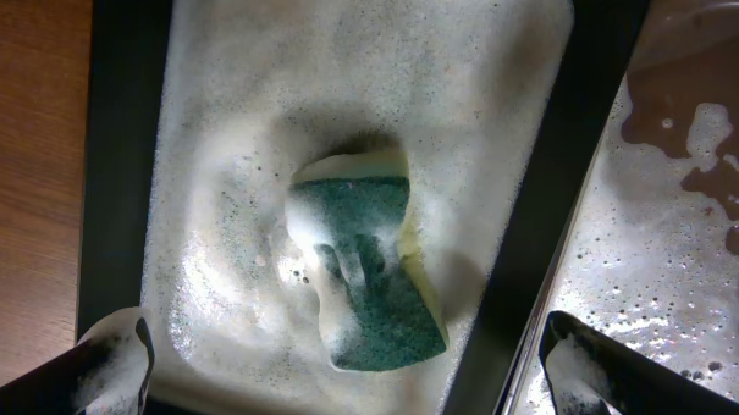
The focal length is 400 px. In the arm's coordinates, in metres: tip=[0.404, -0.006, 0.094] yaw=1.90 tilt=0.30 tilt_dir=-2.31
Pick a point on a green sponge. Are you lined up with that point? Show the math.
Green sponge: at (373, 286)
Going straight down, the gripper lands at: (371, 248)
Offset right in the picture ≈ 0.001 m
Offset up in the picture ≈ -0.016 m
Picture right, in the arm's axes = (cos(yaw), sin(yaw)) = (cos(1.90), sin(1.90)) = (-0.323, 0.946)
Picture up, in the arm's axes = (-sin(yaw), cos(yaw)) = (-0.946, -0.323)
Move = offset right × picture right + offset up × picture up = 0.001 × (-0.323, 0.946) + (-0.016) × (-0.946, -0.323) = (0.015, 0.006) m
Target = tip + move = (0.404, -0.006) + (0.015, 0.006) = (0.419, 0.000) m
Length of the move = √(0.015² + 0.006²) = 0.016 m
Lined up (within 0.02 m)? 0.016 < 0.02, so yes
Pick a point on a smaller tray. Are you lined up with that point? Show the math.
Smaller tray: at (122, 159)
Going straight down, the gripper lands at: (371, 248)
Offset right in the picture ≈ -0.123 m
Offset up in the picture ≈ 0.033 m
Picture right, in the arm's axes = (cos(yaw), sin(yaw)) = (cos(1.90), sin(1.90)) = (-0.323, 0.946)
Picture up, in the arm's axes = (-sin(yaw), cos(yaw)) = (-0.946, -0.323)
Move = offset right × picture right + offset up × picture up = -0.123 × (-0.323, 0.946) + 0.033 × (-0.946, -0.323) = (0.009, -0.127) m
Target = tip + move = (0.404, -0.006) + (0.009, -0.127) = (0.413, -0.133) m
Length of the move = √(0.009² + (-0.127)²) = 0.127 m
Lined up (within 0.02 m)? 0.127 ≥ 0.02, so no
